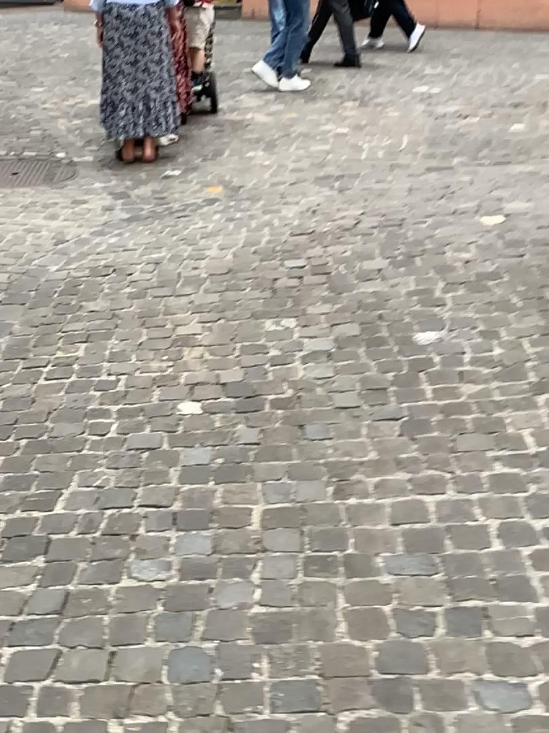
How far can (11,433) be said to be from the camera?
3.10 metres

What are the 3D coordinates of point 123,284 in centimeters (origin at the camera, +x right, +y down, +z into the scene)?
(-58, -32, 420)

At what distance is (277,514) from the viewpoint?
2608mm

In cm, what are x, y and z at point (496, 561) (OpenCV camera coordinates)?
(47, 41, 239)

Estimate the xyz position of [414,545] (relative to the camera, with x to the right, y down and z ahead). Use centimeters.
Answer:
(31, 39, 246)

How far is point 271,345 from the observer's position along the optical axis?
11.6ft

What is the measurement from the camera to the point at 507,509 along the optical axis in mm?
2568

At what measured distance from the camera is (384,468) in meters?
2.78

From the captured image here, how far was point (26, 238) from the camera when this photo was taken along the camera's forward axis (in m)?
4.79

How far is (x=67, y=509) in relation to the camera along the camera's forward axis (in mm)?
2682

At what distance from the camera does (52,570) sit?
7.99ft

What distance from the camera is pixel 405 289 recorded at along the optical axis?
12.9 feet
